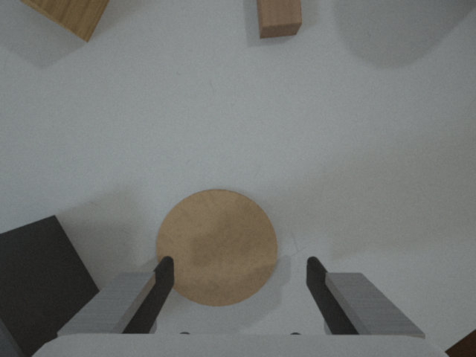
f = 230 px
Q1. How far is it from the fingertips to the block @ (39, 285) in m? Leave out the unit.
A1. 0.117

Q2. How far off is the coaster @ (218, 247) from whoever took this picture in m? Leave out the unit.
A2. 0.167

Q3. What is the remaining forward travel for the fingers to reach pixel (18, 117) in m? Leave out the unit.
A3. 0.016

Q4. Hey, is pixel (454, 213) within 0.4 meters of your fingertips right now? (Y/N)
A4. Y

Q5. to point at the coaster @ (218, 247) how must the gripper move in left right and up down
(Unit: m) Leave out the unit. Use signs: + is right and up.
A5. -0.016, 0.010

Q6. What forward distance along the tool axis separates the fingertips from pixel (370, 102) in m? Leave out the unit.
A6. 0.021

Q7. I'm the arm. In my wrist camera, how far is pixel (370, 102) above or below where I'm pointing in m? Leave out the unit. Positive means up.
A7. 0.111

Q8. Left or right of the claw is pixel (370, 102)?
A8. right

